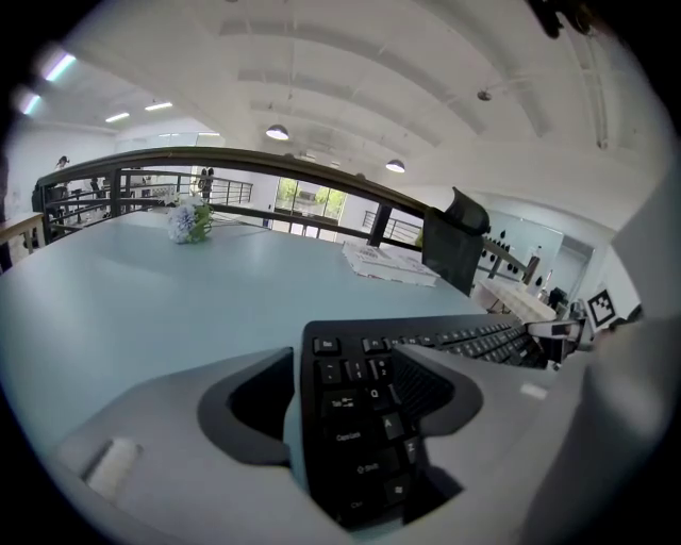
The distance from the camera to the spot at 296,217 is 60cm.
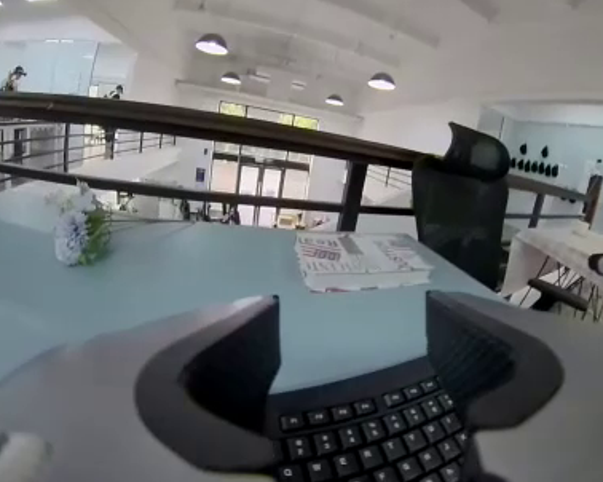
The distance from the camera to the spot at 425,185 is 64cm.
